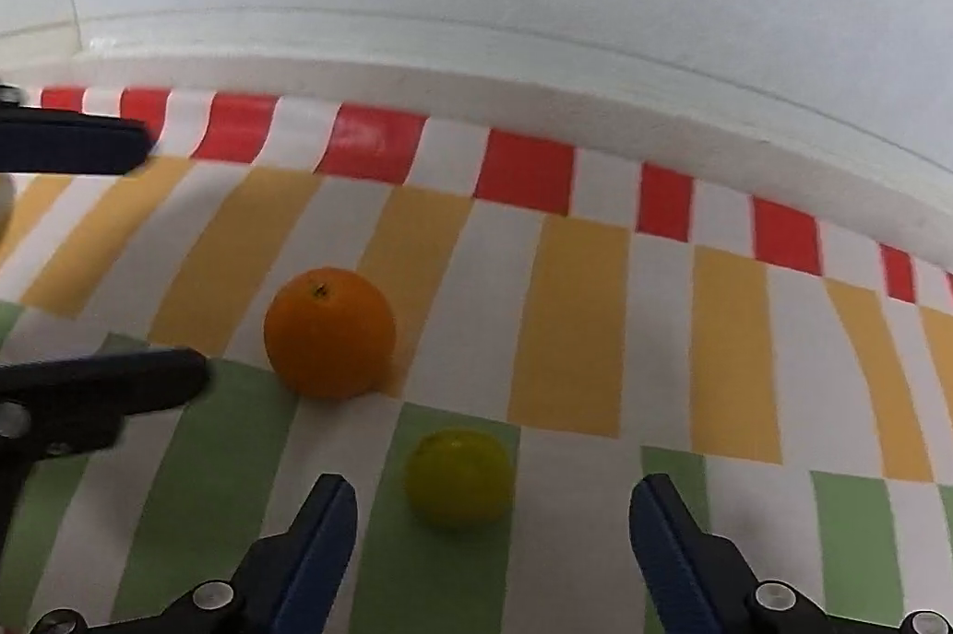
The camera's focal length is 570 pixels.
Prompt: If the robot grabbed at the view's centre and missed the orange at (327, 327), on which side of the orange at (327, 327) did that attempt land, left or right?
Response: right

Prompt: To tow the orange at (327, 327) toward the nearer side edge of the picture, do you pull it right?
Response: no

